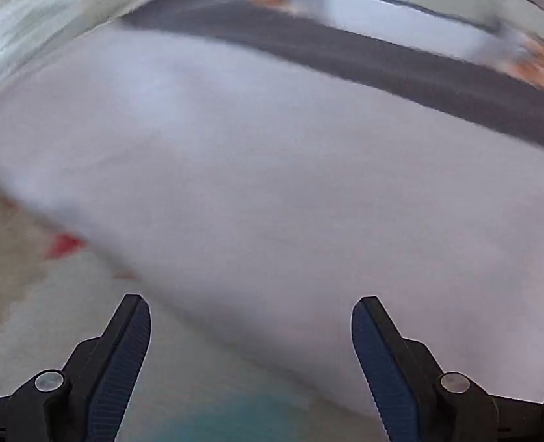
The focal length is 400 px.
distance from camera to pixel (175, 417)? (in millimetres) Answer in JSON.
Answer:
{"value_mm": 146}
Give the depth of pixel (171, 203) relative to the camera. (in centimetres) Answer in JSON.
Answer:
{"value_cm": 19.9}
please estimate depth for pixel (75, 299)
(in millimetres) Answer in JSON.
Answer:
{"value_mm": 173}
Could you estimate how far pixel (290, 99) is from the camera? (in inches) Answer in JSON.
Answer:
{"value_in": 8.0}
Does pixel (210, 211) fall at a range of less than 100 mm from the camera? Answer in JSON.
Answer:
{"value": false}
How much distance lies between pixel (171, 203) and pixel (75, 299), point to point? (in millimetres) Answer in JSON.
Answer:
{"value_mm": 69}
